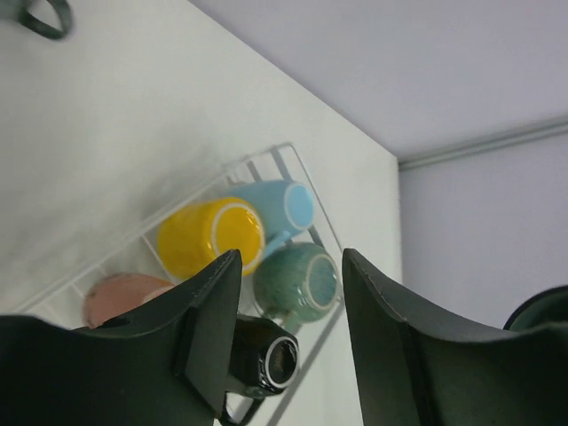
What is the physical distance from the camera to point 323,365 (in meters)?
0.62

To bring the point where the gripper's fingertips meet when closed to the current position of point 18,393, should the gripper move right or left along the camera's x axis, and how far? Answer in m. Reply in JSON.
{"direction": "left", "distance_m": 0.029}

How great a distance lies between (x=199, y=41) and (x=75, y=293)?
38.6cm

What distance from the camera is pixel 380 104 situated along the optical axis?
76.0 cm

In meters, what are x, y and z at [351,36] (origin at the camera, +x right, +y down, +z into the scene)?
(0.106, -0.295, 0.575)

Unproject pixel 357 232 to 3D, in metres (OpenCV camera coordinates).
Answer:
(0.153, 0.041, 0.777)

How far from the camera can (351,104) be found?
76.4cm

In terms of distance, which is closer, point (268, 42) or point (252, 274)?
point (252, 274)

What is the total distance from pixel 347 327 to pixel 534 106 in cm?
62.8

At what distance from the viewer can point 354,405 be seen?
2.224 ft

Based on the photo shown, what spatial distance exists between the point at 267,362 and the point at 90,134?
1.008 feet

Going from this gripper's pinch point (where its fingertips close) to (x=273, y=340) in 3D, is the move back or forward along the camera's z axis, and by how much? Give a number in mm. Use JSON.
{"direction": "forward", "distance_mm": 182}

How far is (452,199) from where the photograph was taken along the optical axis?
938mm

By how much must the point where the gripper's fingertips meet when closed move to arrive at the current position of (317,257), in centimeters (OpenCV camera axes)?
(3.6, 3.7, 29.5)

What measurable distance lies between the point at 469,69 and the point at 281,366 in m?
0.62

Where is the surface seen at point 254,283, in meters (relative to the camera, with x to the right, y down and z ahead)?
(-0.046, 0.093, 0.462)

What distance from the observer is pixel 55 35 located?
0.33 metres

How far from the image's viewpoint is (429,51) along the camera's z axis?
60.1 centimetres

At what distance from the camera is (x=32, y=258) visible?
325 millimetres

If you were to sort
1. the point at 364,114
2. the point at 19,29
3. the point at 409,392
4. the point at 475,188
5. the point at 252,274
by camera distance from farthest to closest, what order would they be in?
the point at 475,188 > the point at 364,114 > the point at 252,274 > the point at 19,29 > the point at 409,392

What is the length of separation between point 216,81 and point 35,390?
545 mm

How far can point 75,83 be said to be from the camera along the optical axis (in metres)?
0.38

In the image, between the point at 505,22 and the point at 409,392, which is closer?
the point at 409,392

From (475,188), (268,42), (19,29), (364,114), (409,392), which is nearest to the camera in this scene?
(409,392)

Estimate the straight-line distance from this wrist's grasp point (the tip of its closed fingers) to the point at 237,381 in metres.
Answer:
0.23

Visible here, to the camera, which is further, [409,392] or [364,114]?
[364,114]

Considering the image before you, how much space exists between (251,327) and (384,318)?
28.6 cm
